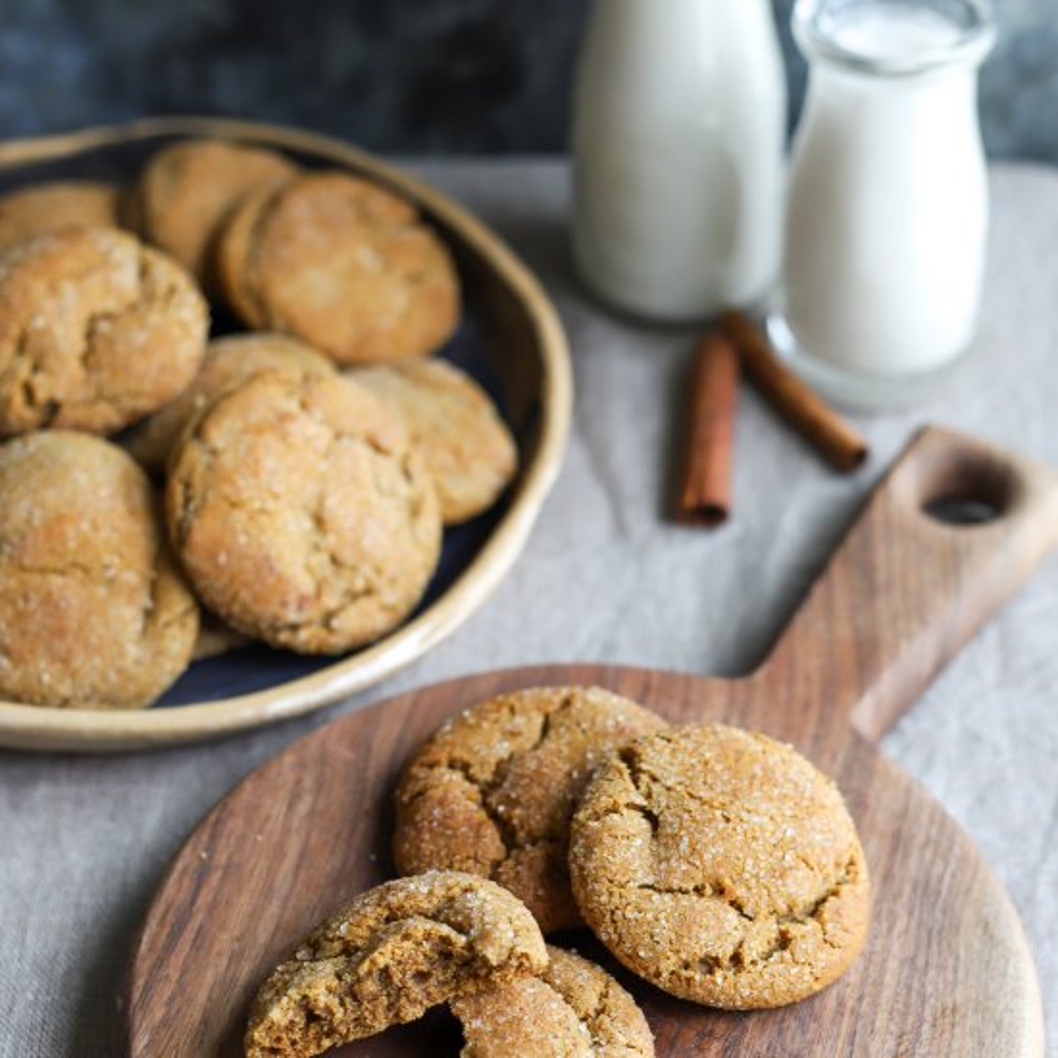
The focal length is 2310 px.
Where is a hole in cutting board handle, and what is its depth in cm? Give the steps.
Location: (966, 489)
Edge pixels: (918, 489), (1016, 487)
Size in the image = √((1016 - 918)² + (489 - 487)²) = 98 px
Physical size ≈ 3.0 cm
Depth = focal length × physical size / size in the image = 2310 × 3.0 / 98 = 70.7 cm
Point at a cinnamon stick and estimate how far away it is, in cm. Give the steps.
Location: (710, 433)
Edge pixels: (703, 524), (718, 331)
Size in the image = √((718 - 703)² + (524 - 331)²) = 194 px
Physical size ≈ 6.1 cm
Depth = focal length × physical size / size in the image = 2310 × 6.1 / 194 = 72.6 cm
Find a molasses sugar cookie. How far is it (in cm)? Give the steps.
Location: (720, 868)
Edge pixels: (593, 783), (855, 957)
Size in the image = √((855 - 593)² + (957 - 783)²) = 315 px
Physical size ≈ 7.6 cm
Depth = focal length × physical size / size in the image = 2310 × 7.6 / 315 = 55.7 cm
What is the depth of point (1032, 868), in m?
0.62
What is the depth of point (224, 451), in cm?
63.2
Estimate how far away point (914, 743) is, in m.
0.65
